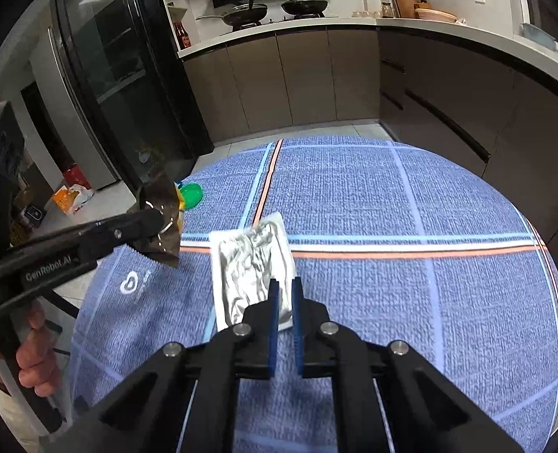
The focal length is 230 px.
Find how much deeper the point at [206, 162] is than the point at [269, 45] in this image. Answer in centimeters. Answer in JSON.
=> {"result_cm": 45.0}
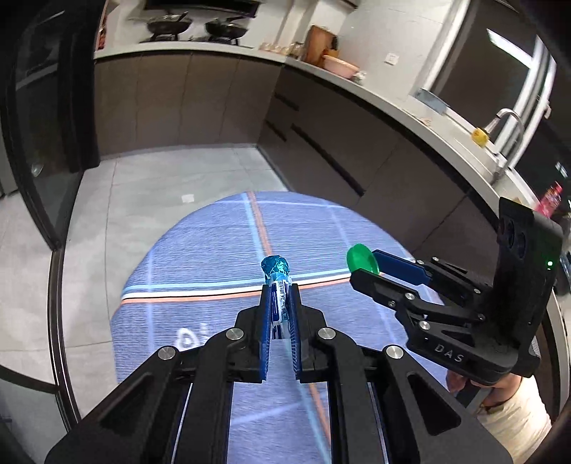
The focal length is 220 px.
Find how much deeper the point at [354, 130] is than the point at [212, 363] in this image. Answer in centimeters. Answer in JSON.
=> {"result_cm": 80.3}
